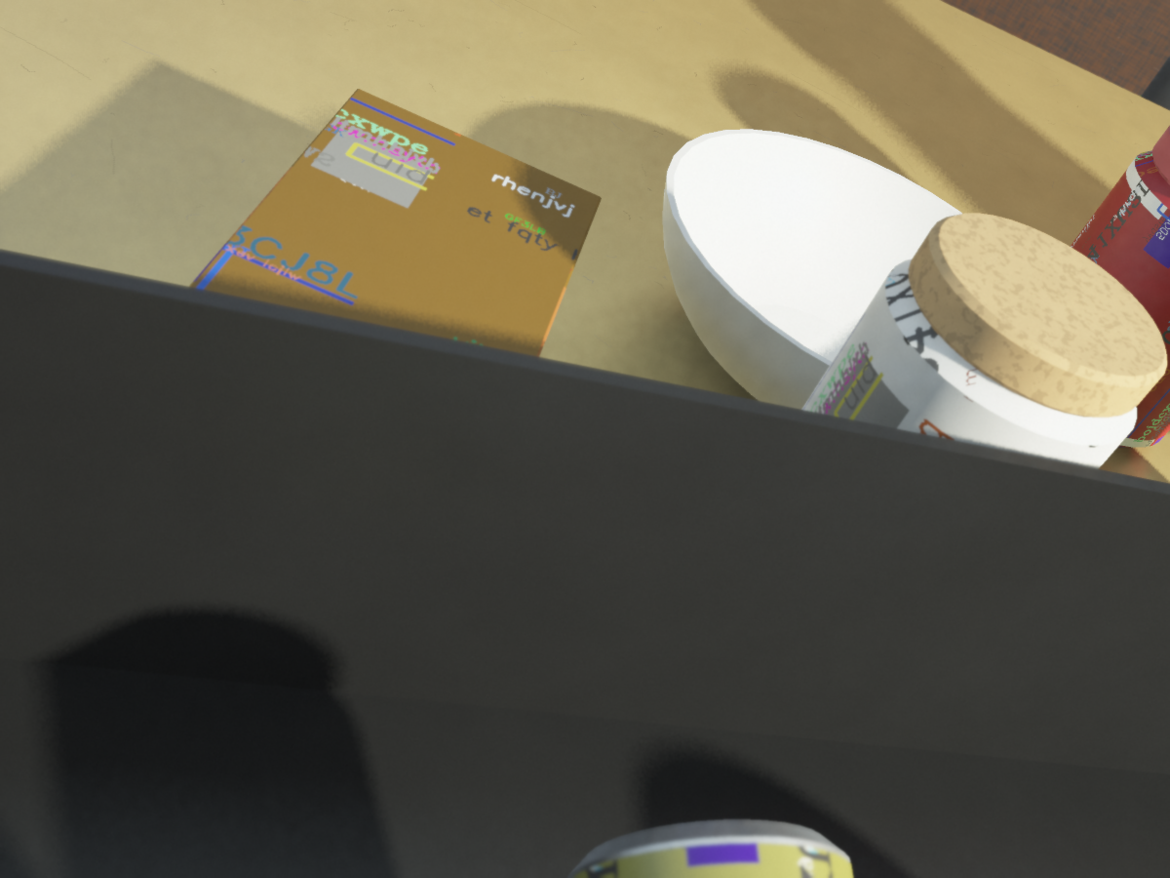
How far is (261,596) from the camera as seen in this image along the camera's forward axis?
1.005 feet

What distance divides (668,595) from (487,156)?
0.627ft

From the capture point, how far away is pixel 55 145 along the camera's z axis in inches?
18.26

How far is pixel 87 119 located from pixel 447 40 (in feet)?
0.69

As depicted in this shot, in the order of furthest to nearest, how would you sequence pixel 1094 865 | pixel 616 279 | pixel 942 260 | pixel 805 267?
pixel 805 267, pixel 616 279, pixel 1094 865, pixel 942 260

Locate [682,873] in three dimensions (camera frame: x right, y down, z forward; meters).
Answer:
(0.016, 0.073, 0.217)

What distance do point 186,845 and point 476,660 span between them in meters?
0.08

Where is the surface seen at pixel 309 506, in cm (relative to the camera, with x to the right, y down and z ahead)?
(-6.1, 1.5, 28.8)

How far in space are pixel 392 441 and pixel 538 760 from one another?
0.11 m

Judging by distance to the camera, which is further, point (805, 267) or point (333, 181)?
point (805, 267)

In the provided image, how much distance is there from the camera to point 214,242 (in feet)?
1.50

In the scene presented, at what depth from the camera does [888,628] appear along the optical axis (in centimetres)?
35.2

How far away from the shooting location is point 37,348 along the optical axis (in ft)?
0.81

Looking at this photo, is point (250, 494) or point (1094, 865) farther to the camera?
point (1094, 865)

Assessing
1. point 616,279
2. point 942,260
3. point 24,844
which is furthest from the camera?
point 616,279

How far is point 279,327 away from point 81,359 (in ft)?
0.13

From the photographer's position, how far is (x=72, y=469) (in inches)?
10.64

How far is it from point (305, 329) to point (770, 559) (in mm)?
134

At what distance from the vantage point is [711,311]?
0.46 metres

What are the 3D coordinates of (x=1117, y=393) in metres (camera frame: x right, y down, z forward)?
(0.137, -0.012, 0.333)

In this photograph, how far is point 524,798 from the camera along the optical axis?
1.095 feet

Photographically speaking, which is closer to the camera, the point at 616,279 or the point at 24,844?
the point at 24,844

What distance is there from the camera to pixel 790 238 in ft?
1.89
